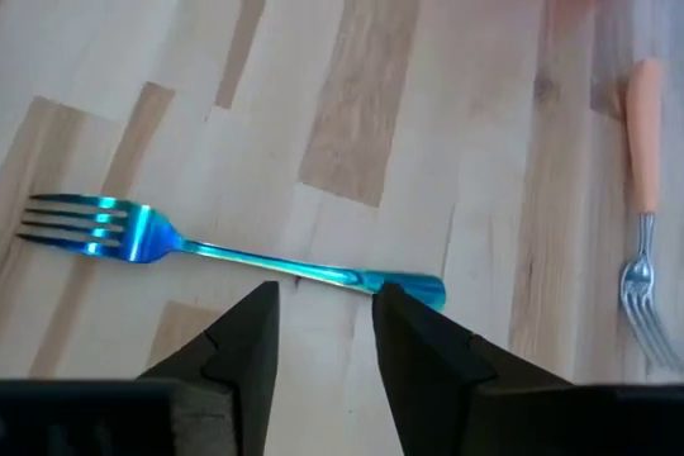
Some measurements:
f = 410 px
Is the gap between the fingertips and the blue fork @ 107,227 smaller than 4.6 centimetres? No.
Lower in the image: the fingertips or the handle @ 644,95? The fingertips.
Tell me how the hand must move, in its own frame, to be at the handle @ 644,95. 23.7 centimetres to the right, then 4.4 centimetres up, then 20.1 centimetres forward.
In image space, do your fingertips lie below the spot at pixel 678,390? No.
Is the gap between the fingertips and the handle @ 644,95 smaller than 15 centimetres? No.
